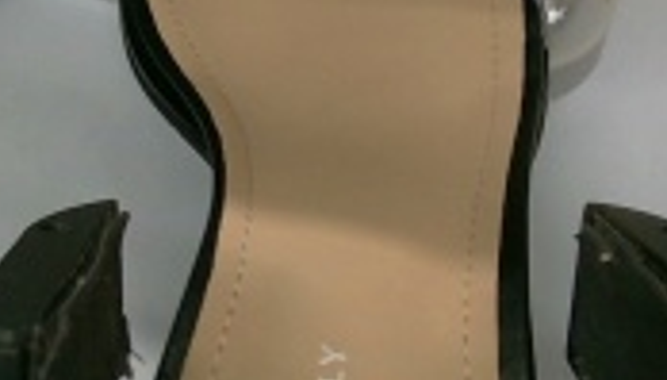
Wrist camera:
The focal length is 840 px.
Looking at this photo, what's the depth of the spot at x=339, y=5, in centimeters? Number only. 16.1
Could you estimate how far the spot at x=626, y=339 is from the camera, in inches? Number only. 3.5
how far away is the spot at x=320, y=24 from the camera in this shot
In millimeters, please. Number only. 159
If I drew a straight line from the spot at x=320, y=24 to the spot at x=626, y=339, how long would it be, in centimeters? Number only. 9.0
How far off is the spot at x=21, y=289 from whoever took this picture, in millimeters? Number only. 74
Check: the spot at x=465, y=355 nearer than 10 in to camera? Yes
